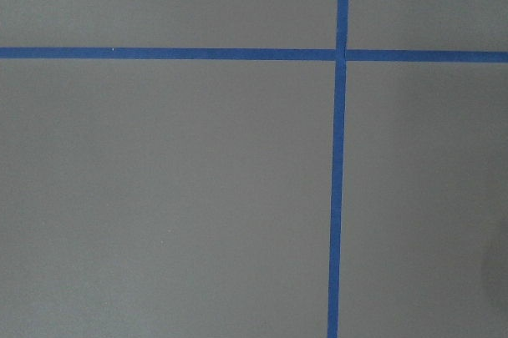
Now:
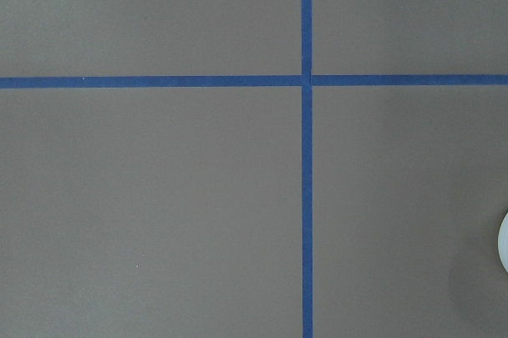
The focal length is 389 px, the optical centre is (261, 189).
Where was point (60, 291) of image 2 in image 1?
[85, 264]
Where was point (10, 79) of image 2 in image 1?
[39, 49]
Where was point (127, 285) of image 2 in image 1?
[151, 260]
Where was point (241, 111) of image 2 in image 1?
[272, 86]
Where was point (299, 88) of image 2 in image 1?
[333, 63]
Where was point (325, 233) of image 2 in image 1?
[354, 214]
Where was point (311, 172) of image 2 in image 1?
[342, 151]
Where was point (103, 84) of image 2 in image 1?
[132, 56]
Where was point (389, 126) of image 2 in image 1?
[426, 105]
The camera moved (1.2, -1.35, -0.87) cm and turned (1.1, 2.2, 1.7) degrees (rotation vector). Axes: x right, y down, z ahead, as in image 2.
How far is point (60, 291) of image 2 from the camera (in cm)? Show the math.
Same point in image 1: (85, 264)
Lens distortion: small
Corrected for the turn = (85, 264) rotated by (-1.1, -2.2, -1.7) degrees = (68, 279)
Shift in y = 279 - 291 = -12 px
Pixels from centre = 279 - 189 = 90 px
Depth = (focal length · move down - pixels from centre · move ahead) / shift = (389 · (-1.35) - 90 · (-0.87)) / (-12) = (-525.15 - (-78.3)) / (-12) = -446.85 / (-12) = 37.2 cm
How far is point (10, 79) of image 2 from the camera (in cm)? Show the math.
Same point in image 1: (39, 49)
Lens distortion: small
Corrected for the turn = (39, 49) rotated by (-1.1, -2.2, -1.7) degrees = (16, 61)
Shift in y = 61 - 79 = -18 px
Pixels from centre = 61 - 189 = -128 px
Depth = (focal length · move down - pixels from centre · move ahead) / shift = (389 · (-1.35) - (-128) · (-0.87)) / (-18) = (-525.15 - 111.36) / (-18) = -636.51 / (-18) = 35.4 cm
